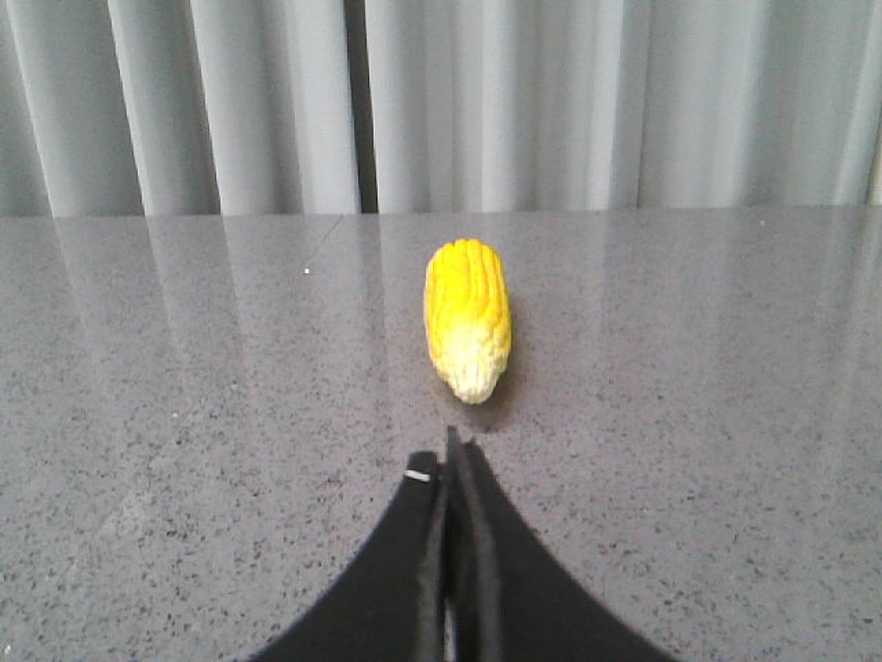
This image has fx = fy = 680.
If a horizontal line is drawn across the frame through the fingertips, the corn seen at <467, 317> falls above it.
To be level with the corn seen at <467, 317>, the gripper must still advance 22.1 centimetres.
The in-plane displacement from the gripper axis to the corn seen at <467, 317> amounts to 1.1 centimetres right and 5.0 centimetres down.
